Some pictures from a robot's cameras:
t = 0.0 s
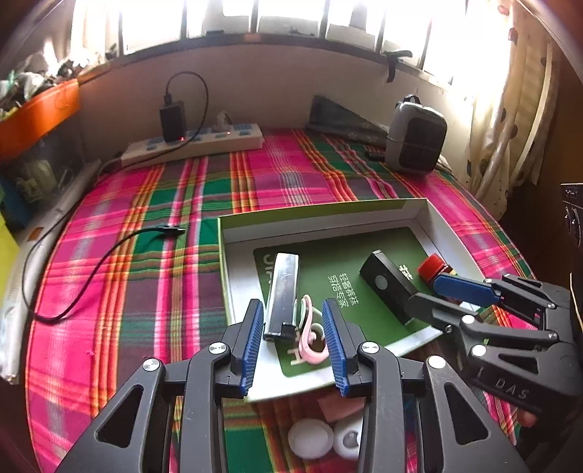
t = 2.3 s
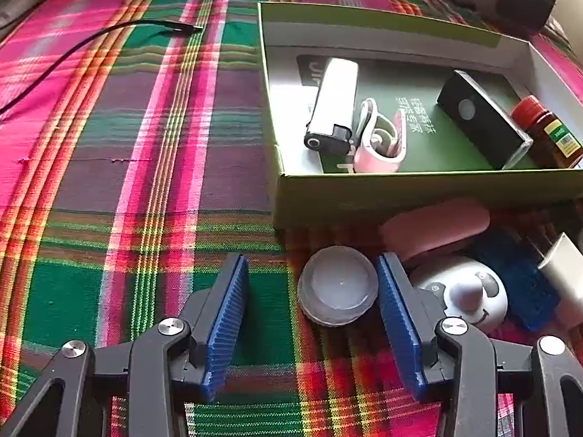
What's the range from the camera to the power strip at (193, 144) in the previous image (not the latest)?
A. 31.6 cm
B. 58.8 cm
A. 31.6 cm
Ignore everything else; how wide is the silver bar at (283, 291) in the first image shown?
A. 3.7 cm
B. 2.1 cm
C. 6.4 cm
B. 2.1 cm
